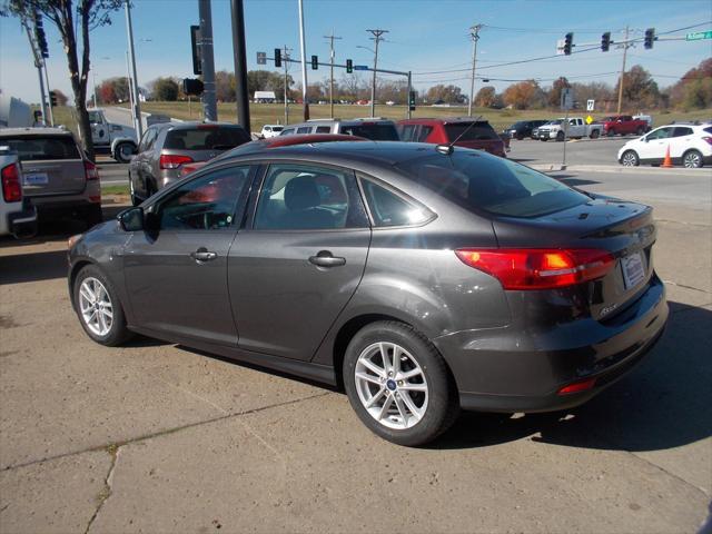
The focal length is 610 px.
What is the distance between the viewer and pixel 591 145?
144 feet

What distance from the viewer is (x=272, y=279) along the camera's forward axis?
371cm

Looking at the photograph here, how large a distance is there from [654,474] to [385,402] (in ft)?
4.53

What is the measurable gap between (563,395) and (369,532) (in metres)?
1.11

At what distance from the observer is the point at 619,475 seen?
119 inches

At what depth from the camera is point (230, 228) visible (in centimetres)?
404

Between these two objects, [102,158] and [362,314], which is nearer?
[362,314]

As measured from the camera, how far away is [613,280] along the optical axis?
3107 millimetres

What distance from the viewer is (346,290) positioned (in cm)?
338

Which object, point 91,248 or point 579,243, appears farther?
point 91,248

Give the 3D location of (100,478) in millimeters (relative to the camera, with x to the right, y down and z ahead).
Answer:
(-1306, 1084, 3143)

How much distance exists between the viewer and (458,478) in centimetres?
304

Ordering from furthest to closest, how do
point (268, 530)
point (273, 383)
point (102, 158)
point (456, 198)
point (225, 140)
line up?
point (102, 158)
point (225, 140)
point (273, 383)
point (456, 198)
point (268, 530)

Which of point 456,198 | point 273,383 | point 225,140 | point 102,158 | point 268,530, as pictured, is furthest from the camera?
point 102,158

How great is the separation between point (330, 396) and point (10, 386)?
7.38ft

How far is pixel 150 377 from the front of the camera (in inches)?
172

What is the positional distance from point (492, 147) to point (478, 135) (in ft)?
1.52

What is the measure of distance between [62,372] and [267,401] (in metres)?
1.67

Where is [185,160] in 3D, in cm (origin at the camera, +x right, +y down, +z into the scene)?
(-284, -176, 1020)

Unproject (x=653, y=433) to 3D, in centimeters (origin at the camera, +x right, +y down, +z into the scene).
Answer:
(165, 92, 340)

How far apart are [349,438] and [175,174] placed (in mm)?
7733

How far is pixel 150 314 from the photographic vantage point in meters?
4.53

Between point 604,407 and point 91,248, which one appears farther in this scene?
point 91,248
